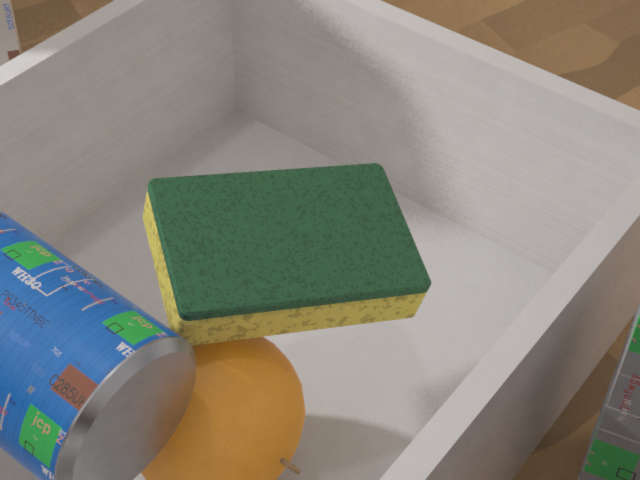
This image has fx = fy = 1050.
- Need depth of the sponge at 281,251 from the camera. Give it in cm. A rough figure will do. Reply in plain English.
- 46 centimeters or so.
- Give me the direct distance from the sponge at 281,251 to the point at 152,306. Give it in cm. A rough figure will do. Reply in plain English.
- Roughly 14 centimeters.
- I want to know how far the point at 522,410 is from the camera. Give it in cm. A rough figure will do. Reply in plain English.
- 45 centimeters from the camera.
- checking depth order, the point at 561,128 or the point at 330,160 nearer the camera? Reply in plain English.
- That would be the point at 561,128.
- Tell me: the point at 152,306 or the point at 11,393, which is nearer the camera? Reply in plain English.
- The point at 11,393 is the nearer one.
